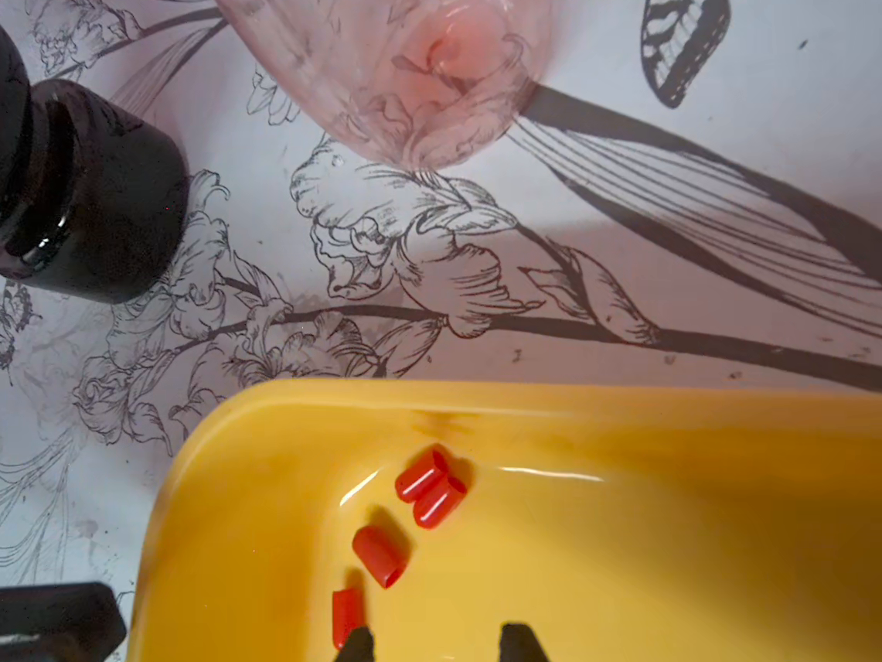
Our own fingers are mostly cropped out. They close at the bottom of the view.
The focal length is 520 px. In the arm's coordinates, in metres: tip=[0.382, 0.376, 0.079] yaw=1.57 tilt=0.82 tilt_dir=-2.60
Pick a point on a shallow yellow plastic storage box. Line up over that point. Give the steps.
Shallow yellow plastic storage box: pixel (854, 609)
Going straight down, the gripper lands at: (544, 595)
Error right in the picture: about 0.071 m
Error up in the picture: about 0.004 m
Picture right, in the arm's axes = (cos(yaw), sin(yaw)) = (cos(1.57), sin(1.57)) = (0.001, 1.000)
Picture up, in the arm's axes = (-sin(yaw), cos(yaw)) = (-1.000, 0.001)
Move = error right * picture right + error up * picture up = 0.071 * (0.001, 1.000) + 0.004 * (-1.000, 0.001) = (-0.004, 0.071) m
Target = tip + move = (0.382, 0.376) + (-0.004, 0.071) = (0.378, 0.447) m
Distance to move = sqrt((-0.004)^2 + 0.071^2) = 0.071 m
Lined up before the move (within 0.02 m)? 0.071 >= 0.02, so no
